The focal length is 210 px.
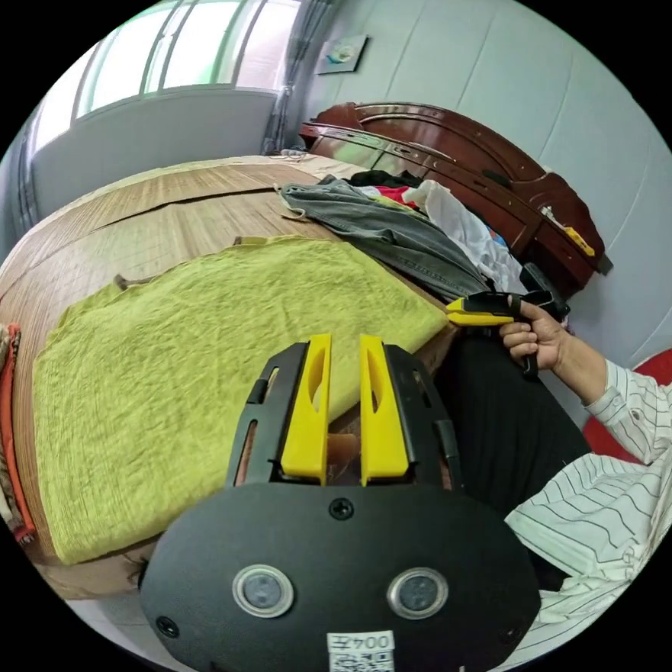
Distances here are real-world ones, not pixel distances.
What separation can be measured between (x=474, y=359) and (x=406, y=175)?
1234 mm

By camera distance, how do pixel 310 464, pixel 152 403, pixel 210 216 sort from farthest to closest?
pixel 210 216 > pixel 152 403 > pixel 310 464

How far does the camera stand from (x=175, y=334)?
24.7cm

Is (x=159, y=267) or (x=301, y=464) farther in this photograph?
(x=159, y=267)

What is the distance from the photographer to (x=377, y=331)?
1.055 ft

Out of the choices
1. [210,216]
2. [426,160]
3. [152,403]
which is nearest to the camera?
[152,403]

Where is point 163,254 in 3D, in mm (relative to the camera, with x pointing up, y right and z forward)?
(183, -383, 369)

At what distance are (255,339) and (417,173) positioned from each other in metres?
1.411

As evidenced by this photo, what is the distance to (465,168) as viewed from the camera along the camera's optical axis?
2.824ft

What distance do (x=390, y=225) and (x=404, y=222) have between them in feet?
0.125

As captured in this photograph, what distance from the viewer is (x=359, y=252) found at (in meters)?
0.502

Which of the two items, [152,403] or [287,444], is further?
[152,403]

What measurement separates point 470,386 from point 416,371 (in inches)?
12.50

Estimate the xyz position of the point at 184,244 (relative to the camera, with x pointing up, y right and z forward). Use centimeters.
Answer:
(21.5, -35.3, 40.6)

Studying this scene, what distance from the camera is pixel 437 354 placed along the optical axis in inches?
14.47

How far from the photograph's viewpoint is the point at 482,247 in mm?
550

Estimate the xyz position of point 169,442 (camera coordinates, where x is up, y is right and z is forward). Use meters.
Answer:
(-0.111, -0.177, 0.171)

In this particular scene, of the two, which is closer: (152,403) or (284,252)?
(152,403)

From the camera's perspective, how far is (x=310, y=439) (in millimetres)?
69

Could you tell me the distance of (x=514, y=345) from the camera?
29.1 centimetres

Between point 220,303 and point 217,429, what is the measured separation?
0.183m

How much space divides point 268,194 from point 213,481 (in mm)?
887

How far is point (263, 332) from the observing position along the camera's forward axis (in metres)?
0.281
